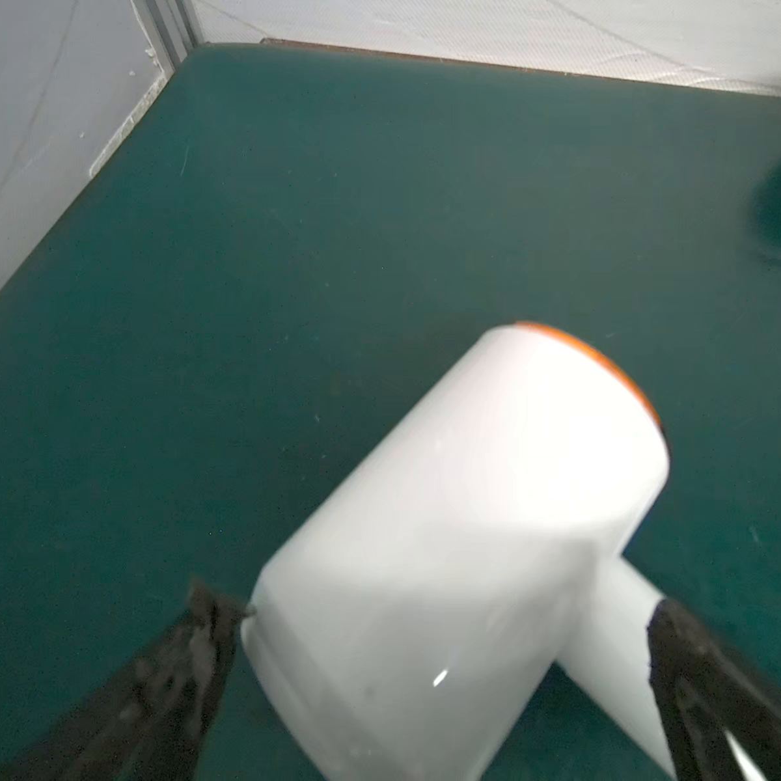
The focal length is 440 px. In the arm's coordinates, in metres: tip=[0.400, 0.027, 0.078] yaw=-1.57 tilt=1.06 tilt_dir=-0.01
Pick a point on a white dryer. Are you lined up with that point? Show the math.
White dryer: at (461, 508)
Spot straight below the gripper: (437, 624)
Error right in the image ≈ 0.005 m
Error up in the image ≈ 0.022 m
Image right, in the arm's axes = (cos(yaw), sin(yaw)) = (cos(-1.57), sin(-1.57)) = (0.001, -1.000)
Image up, in the arm's axes = (-sin(yaw), cos(yaw)) = (1.000, 0.001)
Move = error right × image right + error up × image up = 0.005 × (0.001, -1.000) + 0.022 × (1.000, 0.001) = (0.022, -0.005) m
Goal = tip + move = (0.400, 0.027) + (0.022, -0.005) = (0.422, 0.022) m
Length of the move = √(0.022² + (-0.005)²) = 0.023 m
Lined up (within 0.02 m)? 0.023 ≥ 0.02, so no
